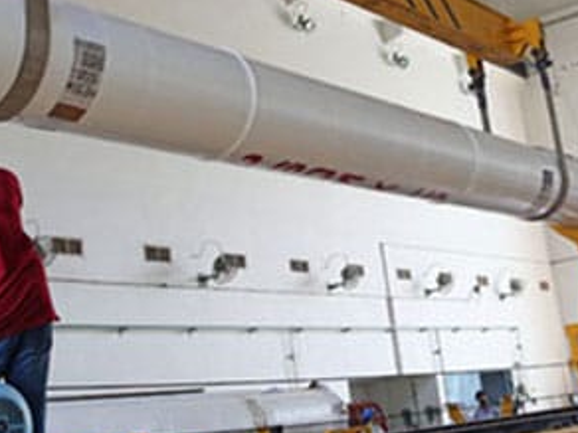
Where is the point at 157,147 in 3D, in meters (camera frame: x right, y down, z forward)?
(-0.63, -0.33, 4.73)

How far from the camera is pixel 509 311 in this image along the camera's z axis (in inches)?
615

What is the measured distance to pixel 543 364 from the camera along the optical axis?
16221 millimetres

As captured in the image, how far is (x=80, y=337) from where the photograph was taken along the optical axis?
28.1ft

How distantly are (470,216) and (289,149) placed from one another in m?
10.4

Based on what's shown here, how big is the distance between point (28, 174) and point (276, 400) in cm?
291

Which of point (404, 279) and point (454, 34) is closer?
point (454, 34)

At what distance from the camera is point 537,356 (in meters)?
16.1

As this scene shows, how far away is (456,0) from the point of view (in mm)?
7756

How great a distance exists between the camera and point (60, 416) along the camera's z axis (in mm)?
7305

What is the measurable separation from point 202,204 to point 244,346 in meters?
1.51

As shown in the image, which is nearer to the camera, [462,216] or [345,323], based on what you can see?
[345,323]

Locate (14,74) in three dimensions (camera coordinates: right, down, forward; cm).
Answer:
(-107, -56, 384)

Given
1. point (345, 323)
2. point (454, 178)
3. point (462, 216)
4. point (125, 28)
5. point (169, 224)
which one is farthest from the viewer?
point (462, 216)

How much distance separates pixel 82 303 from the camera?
28.5 ft

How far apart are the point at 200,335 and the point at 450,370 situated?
4951mm

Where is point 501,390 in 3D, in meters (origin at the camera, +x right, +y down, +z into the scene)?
(3.11, 2.53, 15.14)

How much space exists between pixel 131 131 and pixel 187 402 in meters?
4.17

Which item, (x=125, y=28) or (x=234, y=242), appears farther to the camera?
(x=234, y=242)

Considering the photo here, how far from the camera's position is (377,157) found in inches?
227

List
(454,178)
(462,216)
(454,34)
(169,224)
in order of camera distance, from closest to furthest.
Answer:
(454,178)
(454,34)
(169,224)
(462,216)

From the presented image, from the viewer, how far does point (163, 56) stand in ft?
14.5

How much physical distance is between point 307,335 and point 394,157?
5681 mm
